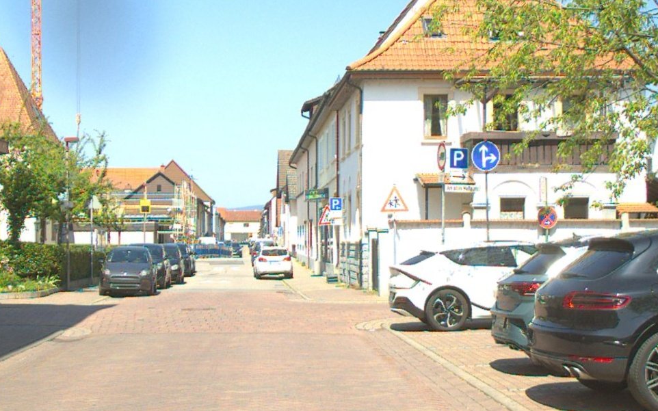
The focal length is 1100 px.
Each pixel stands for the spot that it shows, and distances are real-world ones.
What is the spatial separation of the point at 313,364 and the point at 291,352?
5.58ft

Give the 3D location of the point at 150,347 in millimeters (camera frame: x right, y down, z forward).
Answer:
(-2716, 2065, 16709)

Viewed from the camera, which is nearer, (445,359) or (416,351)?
(445,359)

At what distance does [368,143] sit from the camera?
3570 centimetres

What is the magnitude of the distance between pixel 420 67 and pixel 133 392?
25307 mm

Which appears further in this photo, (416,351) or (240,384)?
(416,351)

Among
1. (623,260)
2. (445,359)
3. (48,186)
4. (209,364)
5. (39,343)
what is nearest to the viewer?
(623,260)

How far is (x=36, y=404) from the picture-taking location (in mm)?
10747

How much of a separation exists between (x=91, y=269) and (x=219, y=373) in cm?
2940

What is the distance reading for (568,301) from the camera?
10039 millimetres

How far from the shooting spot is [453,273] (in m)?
19.9

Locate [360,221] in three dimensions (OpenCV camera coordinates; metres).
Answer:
(1.09, 0.54, 37.97)

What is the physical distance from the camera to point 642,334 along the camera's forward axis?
380 inches

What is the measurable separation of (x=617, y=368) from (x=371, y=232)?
24467mm

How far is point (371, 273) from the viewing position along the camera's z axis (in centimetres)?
3413

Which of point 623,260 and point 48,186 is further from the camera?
point 48,186

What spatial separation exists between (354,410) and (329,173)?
4034 centimetres

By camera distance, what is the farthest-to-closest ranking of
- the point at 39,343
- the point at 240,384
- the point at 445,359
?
the point at 39,343 → the point at 445,359 → the point at 240,384

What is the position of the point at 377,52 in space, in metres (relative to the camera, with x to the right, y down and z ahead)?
(1.58, -4.70, 36.01)

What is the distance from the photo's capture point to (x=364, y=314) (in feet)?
78.9

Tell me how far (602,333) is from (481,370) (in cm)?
385

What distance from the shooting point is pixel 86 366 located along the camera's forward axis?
14.1 metres

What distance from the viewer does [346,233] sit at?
4298 cm
